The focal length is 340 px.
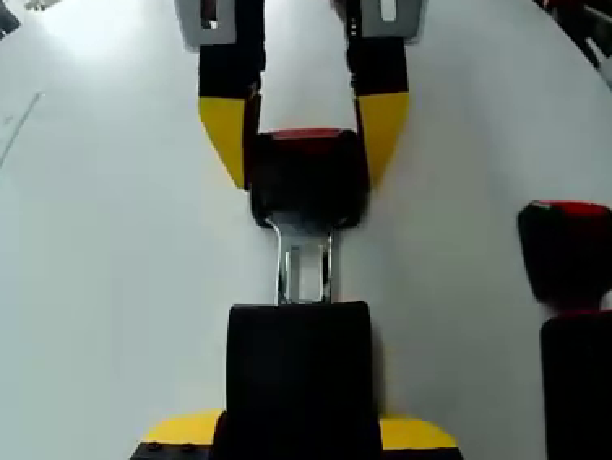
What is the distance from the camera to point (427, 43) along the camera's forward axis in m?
0.22

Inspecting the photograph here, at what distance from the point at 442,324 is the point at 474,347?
18mm

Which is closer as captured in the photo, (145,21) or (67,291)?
(67,291)

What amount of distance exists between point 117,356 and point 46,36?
0.48 meters

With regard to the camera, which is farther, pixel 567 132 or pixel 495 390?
pixel 567 132

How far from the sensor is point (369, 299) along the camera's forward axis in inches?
5.42

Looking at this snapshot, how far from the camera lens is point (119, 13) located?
30.3 centimetres

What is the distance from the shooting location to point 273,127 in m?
0.18

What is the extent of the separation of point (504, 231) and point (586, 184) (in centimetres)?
8.1

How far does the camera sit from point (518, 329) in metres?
0.13

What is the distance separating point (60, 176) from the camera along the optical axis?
186 millimetres

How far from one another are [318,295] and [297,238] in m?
0.03

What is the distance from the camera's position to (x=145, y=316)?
0.14 meters

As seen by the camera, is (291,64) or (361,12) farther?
(291,64)

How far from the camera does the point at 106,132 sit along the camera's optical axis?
199mm

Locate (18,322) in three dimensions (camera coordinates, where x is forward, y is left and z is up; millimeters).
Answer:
(141, 165, -51)

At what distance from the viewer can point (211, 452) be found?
0.234 feet

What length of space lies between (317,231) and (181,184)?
7.8 centimetres

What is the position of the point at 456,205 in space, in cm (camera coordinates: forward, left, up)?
(15.4, -7.3, 1.2)

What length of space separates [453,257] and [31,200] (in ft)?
0.85

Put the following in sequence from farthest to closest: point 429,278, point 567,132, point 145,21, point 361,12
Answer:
point 145,21 > point 567,132 > point 429,278 > point 361,12

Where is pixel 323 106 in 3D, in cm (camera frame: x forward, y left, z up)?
(18.9, -1.1, 7.1)

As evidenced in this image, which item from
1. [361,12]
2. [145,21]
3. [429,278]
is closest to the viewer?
[361,12]
